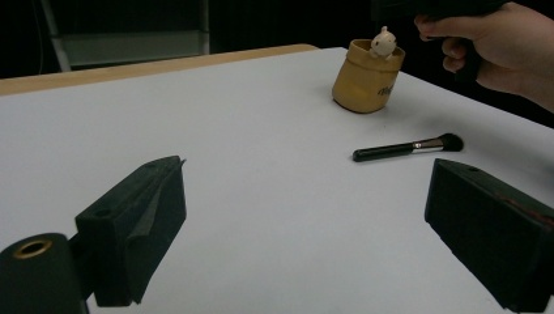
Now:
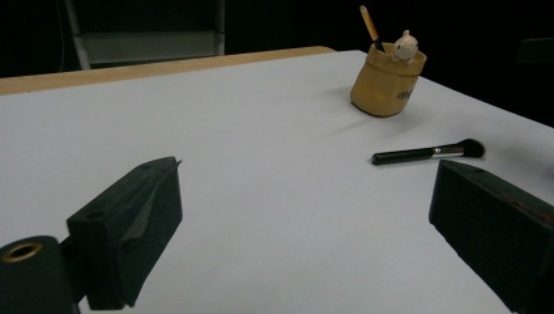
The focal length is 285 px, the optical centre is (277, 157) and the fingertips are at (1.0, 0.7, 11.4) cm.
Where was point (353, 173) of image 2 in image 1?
[336, 170]
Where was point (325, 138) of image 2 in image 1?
[308, 135]
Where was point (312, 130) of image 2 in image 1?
[295, 128]
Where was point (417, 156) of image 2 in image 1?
[397, 151]
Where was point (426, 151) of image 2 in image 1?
[406, 146]
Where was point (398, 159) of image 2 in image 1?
[379, 155]
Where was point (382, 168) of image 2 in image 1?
[363, 164]
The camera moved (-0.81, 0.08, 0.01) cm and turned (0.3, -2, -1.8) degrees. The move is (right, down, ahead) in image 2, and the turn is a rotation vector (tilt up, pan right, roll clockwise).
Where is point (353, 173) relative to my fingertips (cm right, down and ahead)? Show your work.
In image 1: (336, 170)
Lens distortion: small
Corrected for the turn = (336, 170) rotated by (-0.3, 2, 1.8) degrees = (346, 174)
Disparity in x = 346 − 353 = -7 px, too small to triangulate
Depth by eye ≈ 27.7 cm
Right of the camera = (x − centre x) × depth / focal length = (353 − 277) × 27.7 / 285 = 7.4 cm
Down from the camera = (y − centre y) × depth / focal length = (173 − 157) × 27.7 / 285 = 1.6 cm
From the fingertips = (right, down, depth) − fingertips = (7.4, 1.6, 27.7) − (1.0, 0.7, 11.4) = (6.4, 0.9, 16.3) cm
Between the fingers? no
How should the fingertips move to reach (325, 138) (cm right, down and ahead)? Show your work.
In image 1: (308, 135)
Lens distortion: small
Corrected for the turn = (308, 135) rotated by (-0.3, 2, 1.8) degrees = (319, 138)
Disparity in x = 319 − 325 = -6 px, too small to triangulate
Depth by eye ≈ 32.2 cm
Right of the camera = (x − centre x) × depth / focal length = (325 − 277) × 32.2 / 285 = 5.4 cm
Down from the camera = (y − centre y) × depth / focal length = (138 − 157) × 32.2 / 285 = -2.1 cm
From the fingertips = (right, down, depth) − fingertips = (5.4, -2.1, 32.2) − (1.0, 0.7, 11.4) = (4.4, -2.8, 20.8) cm
Between the fingers? no
